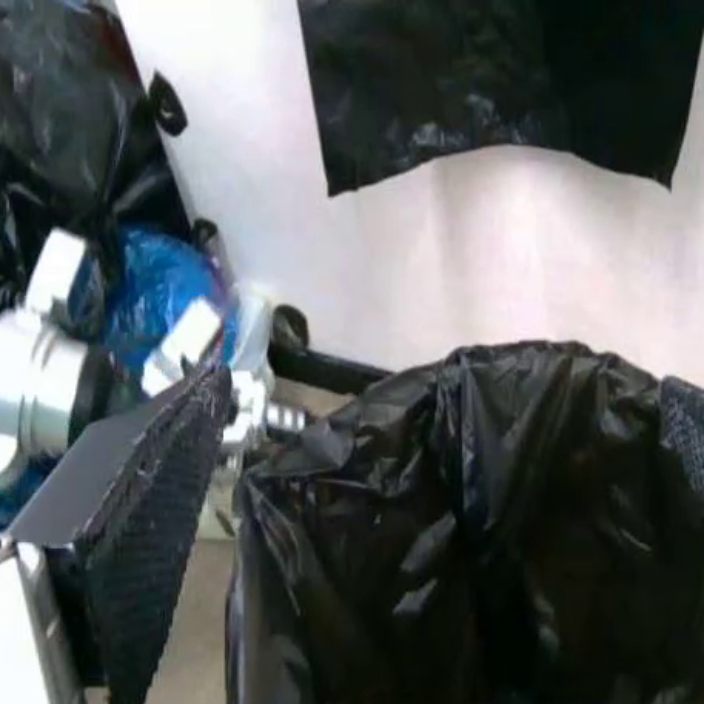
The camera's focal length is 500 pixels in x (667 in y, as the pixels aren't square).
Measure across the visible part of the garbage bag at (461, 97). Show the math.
Physical size ≈ 27.0 cm
Opposite edges: (315, 97), (690, 97)
Apparent size = 690 - 315 = 375 px
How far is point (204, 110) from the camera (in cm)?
67.2
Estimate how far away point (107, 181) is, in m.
0.65
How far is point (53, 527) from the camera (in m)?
0.07
